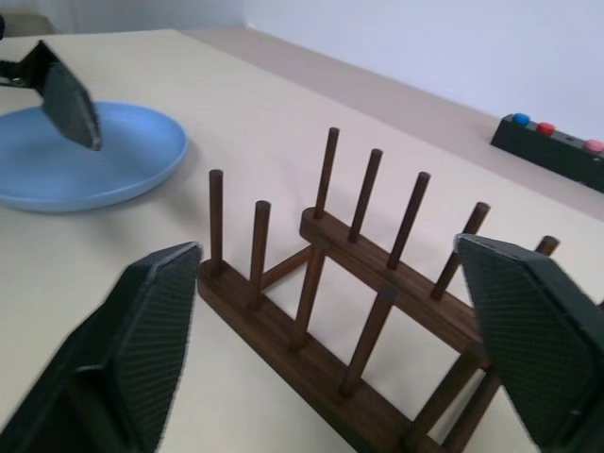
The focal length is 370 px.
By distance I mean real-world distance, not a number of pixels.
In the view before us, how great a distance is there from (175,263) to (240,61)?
65.6cm

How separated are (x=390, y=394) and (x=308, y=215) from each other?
0.14 m

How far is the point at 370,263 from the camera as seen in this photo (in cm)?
25.7

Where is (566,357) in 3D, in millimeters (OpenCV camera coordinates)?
(46, 23, 63)

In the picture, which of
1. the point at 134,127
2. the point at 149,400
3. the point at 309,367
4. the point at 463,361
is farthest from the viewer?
the point at 134,127

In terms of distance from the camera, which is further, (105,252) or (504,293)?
(105,252)

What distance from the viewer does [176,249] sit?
0.09 meters

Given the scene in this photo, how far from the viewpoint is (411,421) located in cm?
18.9

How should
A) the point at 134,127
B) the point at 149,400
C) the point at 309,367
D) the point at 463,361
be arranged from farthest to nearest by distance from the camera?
the point at 134,127 → the point at 309,367 → the point at 463,361 → the point at 149,400

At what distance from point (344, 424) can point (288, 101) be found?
45.7 centimetres

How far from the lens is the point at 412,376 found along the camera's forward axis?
0.711ft

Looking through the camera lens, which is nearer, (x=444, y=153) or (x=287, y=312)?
(x=287, y=312)

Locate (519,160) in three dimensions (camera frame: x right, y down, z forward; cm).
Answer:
(30.2, -8.6, 49.8)

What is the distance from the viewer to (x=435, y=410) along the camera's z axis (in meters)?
0.16

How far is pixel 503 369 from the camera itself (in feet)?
0.27

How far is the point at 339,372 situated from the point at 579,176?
45.1cm

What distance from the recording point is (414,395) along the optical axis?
20.9 cm

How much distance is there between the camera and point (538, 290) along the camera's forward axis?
7.0 centimetres

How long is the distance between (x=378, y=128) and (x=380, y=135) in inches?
0.82

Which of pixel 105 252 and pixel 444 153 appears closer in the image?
pixel 105 252

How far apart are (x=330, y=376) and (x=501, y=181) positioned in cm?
35.8

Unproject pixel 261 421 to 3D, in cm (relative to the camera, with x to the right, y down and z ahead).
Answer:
(-1.8, 10.2, 19.0)

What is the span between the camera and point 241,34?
808mm
